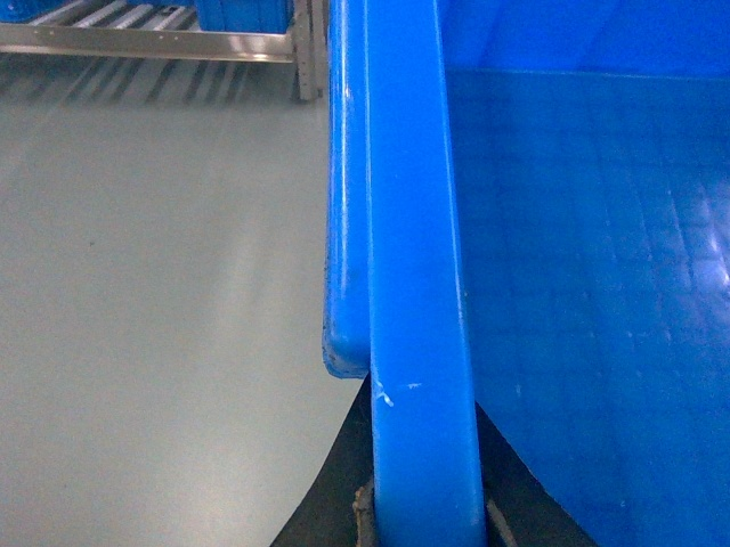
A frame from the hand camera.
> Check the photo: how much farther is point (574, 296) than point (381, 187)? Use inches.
6.7 inches.
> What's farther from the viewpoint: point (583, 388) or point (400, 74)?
Point (583, 388).
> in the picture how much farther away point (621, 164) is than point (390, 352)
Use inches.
8.0 inches.
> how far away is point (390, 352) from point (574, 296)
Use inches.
8.1 inches.
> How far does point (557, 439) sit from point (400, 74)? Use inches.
7.8 inches.
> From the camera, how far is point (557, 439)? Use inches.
8.7 inches.
